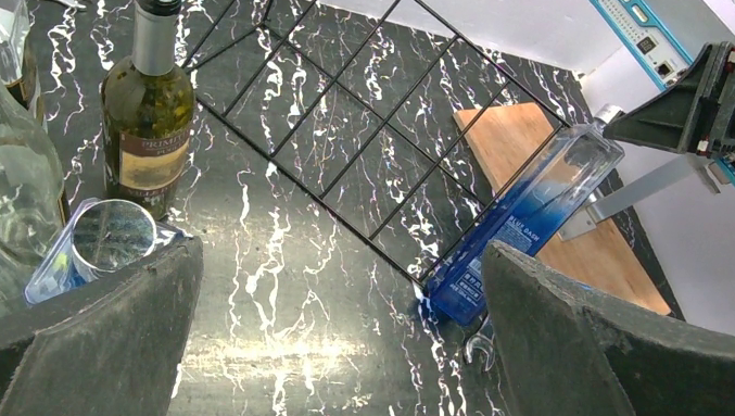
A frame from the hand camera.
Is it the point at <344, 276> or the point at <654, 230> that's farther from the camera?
point at <654, 230>
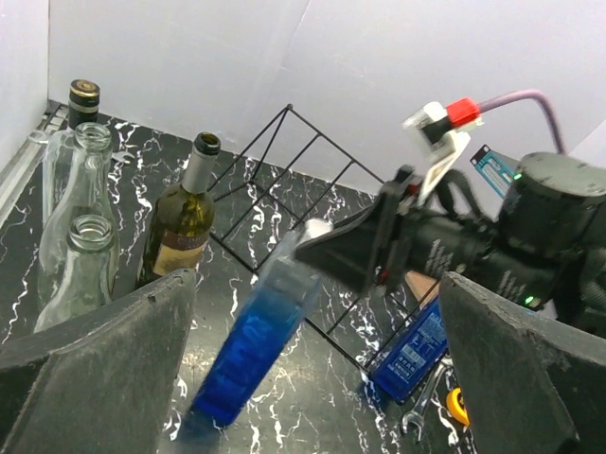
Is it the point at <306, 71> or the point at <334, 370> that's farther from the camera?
point at <306, 71>
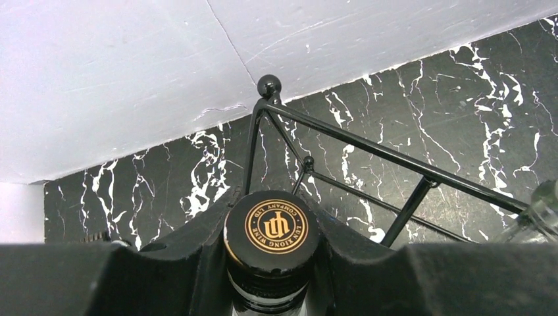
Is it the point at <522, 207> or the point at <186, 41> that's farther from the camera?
point at <186, 41>
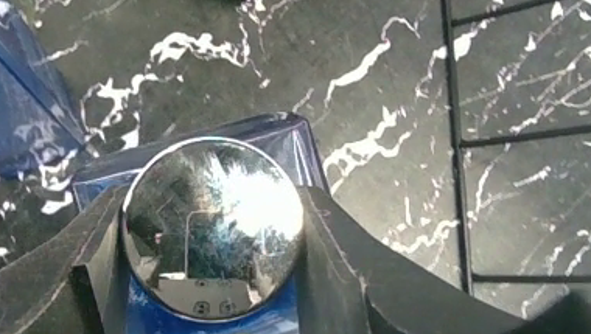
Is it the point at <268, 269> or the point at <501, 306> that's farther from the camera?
point at <501, 306>
